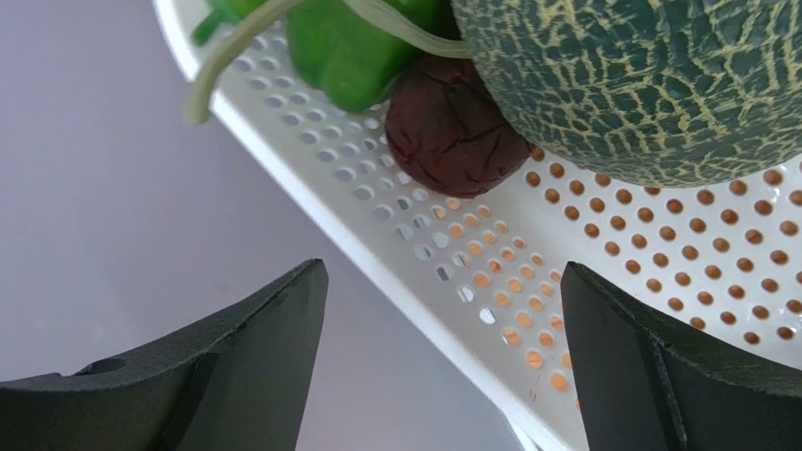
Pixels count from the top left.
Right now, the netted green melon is 3.4 inches from the gripper tips.
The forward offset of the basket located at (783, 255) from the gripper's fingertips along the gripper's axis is 1.4 inches.
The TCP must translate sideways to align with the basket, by 5.3 inches to the right.
